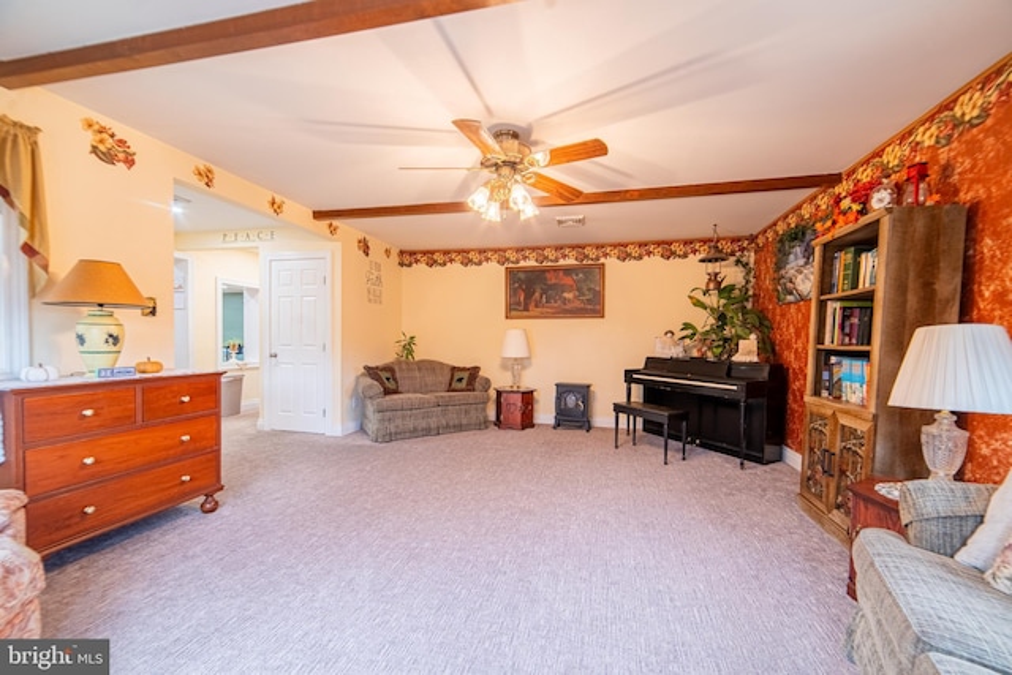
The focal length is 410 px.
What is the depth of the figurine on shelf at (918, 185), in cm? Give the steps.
Edges: (919, 161), (915, 205)
Real span ≈ 22.7 cm
Span in the image = √((919 - 915)² + (205 - 161)²) = 44 px
Distance from the camera = focal length · real span / span in the image = 410 · 22.7 / 44 = 211.5 cm
